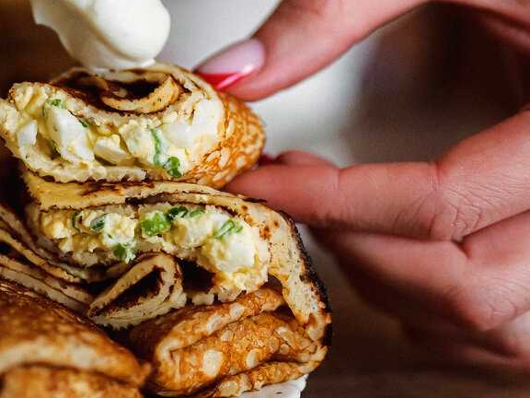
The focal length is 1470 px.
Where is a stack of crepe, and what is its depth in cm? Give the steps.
Location: (152, 230)
Edges: (9, 98), (310, 369)
Apparent size = √((310 − 9)² + (369 − 98)²) = 405 px
True size ≈ 8.9 cm
Depth = focal length × true size / apparent size = 1470 × 8.9 / 405 = 32.3 cm
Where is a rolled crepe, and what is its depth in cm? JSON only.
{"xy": [141, 247], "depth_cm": 32.2}
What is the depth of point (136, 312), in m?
0.32
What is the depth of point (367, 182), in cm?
35.7
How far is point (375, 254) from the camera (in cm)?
37.5
